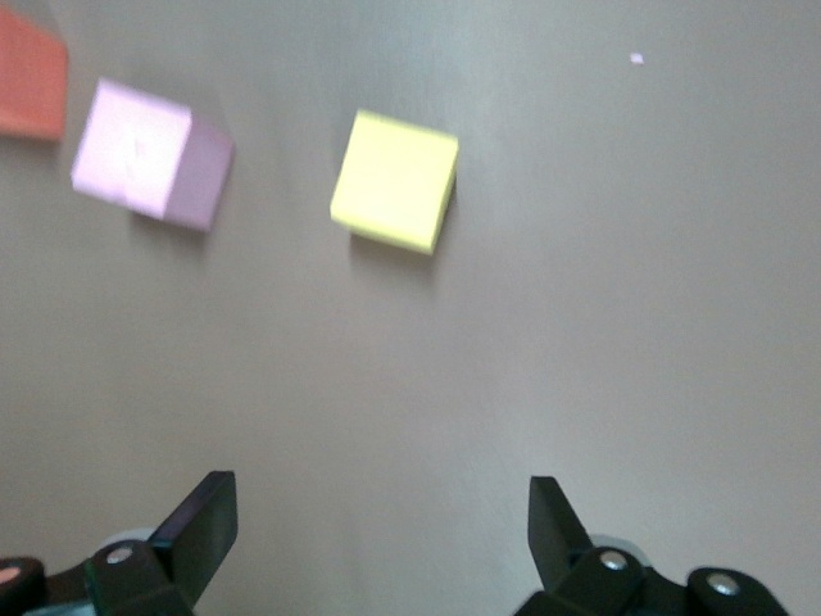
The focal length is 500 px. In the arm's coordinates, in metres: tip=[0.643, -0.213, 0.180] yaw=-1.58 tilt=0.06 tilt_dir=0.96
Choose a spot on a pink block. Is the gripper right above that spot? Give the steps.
Pink block: pixel (148, 154)
Going straight down, the gripper lands at: (413, 388)
Error right in the picture ≈ -0.150 m
Error up in the picture ≈ 0.151 m
Picture right, in the arm's axes = (cos(yaw), sin(yaw)) = (cos(-1.58), sin(-1.58)) = (-0.009, -1.000)
Picture up, in the arm's axes = (-sin(yaw), cos(yaw)) = (1.000, -0.009)
Move = error right * picture right + error up * picture up = -0.150 * (-0.009, -1.000) + 0.151 * (1.000, -0.009) = (0.152, 0.149) m
Goal = tip + move = (0.643, -0.213) + (0.152, 0.149) = (0.795, -0.064) m
Length of the move = sqrt(0.152^2 + 0.149^2) = 0.213 m
Lined up (within 0.02 m)? 0.213 >= 0.02, so no
